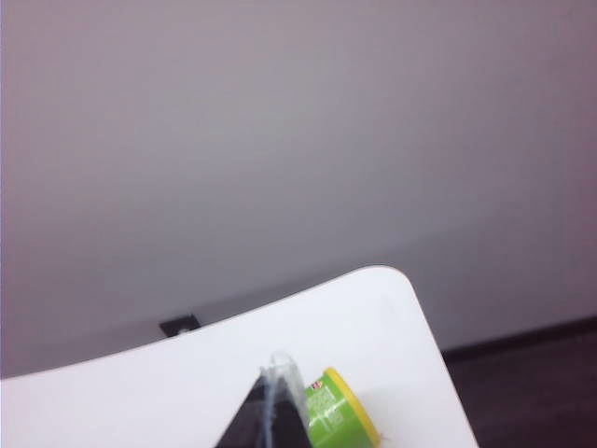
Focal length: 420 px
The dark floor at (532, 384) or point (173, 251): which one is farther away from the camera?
The dark floor at (532, 384)
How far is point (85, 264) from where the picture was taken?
0.896m
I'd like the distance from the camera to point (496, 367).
1.153m
